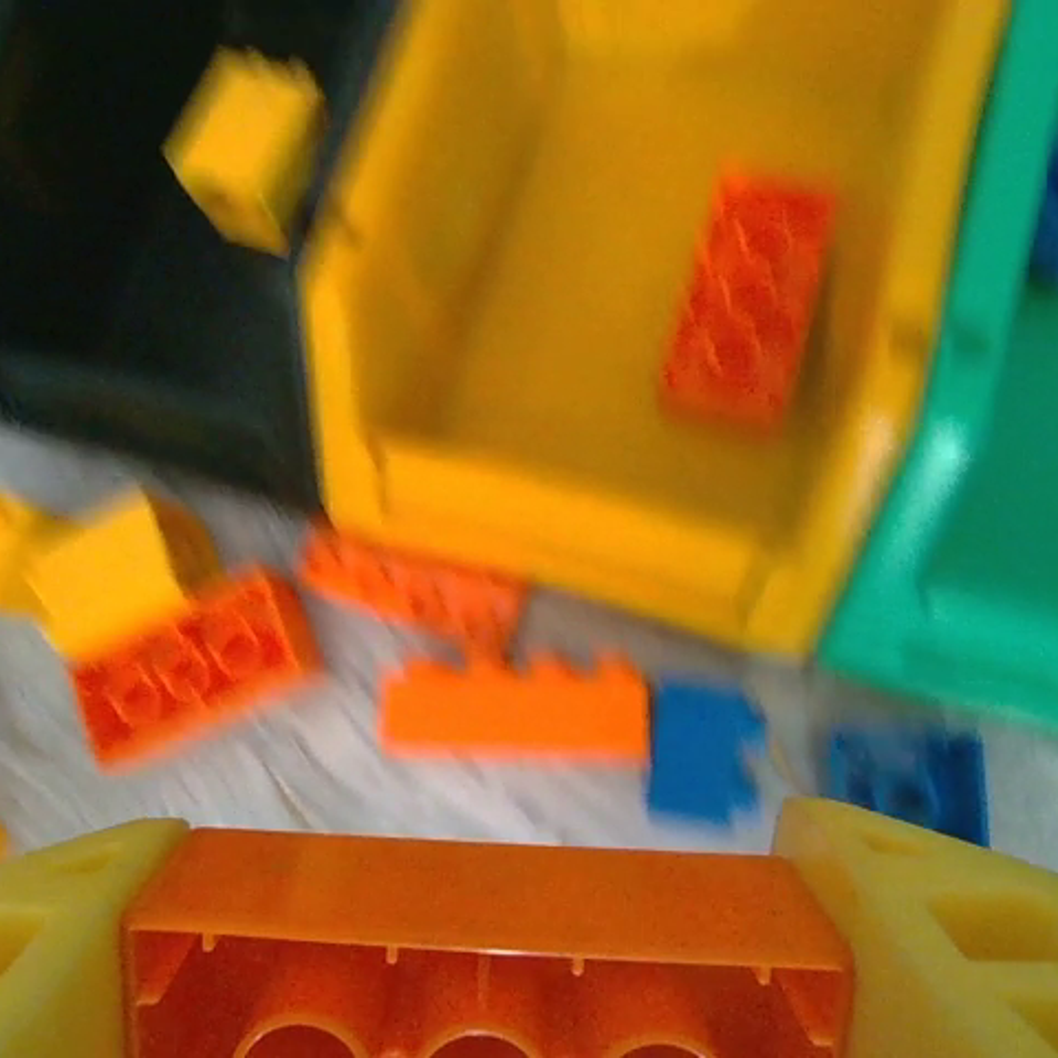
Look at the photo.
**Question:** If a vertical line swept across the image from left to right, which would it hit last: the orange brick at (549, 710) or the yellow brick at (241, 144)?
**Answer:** The orange brick.

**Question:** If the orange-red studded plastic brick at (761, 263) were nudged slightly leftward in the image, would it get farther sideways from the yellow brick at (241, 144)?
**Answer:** No.

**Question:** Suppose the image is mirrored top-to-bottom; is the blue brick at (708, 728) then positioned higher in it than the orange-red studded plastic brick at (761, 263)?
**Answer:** Yes.

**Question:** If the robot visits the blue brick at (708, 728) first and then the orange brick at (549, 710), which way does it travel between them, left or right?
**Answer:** Left.

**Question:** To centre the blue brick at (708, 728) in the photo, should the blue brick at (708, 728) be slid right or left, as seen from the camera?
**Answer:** Left.

